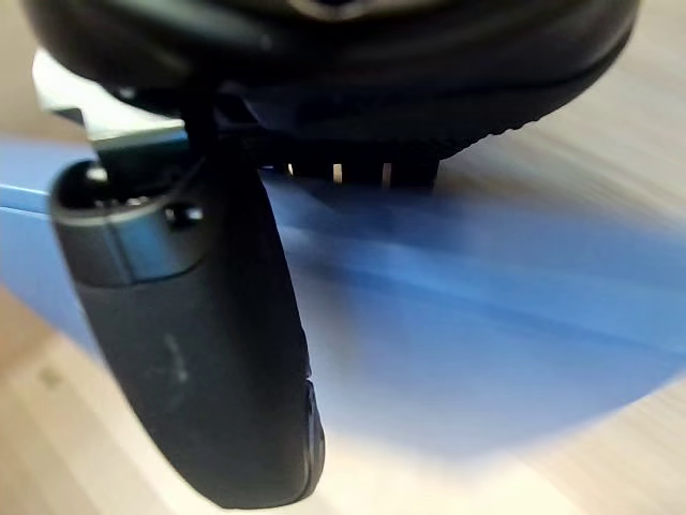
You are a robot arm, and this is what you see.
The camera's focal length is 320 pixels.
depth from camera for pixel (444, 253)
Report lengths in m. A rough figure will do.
Maybe 0.08 m.
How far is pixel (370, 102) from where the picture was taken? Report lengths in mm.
Around 50 mm.
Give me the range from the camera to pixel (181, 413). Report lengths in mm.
Around 62 mm.
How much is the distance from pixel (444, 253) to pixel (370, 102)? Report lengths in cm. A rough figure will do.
That's roughly 5 cm.
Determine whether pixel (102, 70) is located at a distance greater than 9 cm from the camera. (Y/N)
N
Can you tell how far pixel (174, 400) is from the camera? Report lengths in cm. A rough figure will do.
I'd estimate 6 cm.
